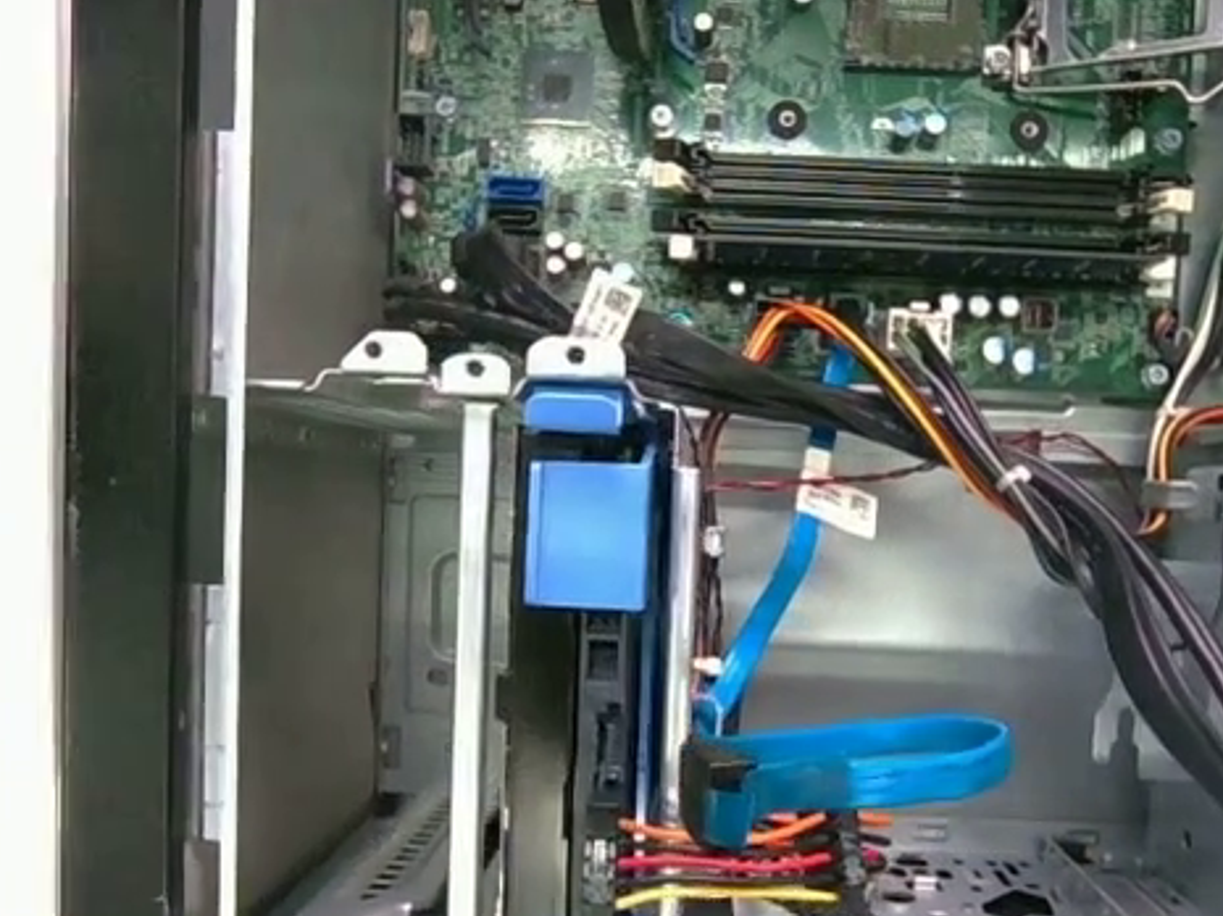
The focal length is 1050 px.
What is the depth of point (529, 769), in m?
0.194
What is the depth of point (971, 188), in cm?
31.6
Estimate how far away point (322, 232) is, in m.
0.261
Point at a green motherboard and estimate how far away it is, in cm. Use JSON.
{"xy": [806, 132], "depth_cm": 32.3}
